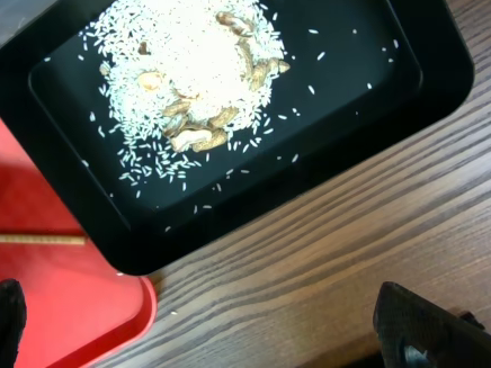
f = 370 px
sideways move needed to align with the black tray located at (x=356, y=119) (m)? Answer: right: 0.112
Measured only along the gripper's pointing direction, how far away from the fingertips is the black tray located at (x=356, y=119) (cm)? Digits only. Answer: 18.1
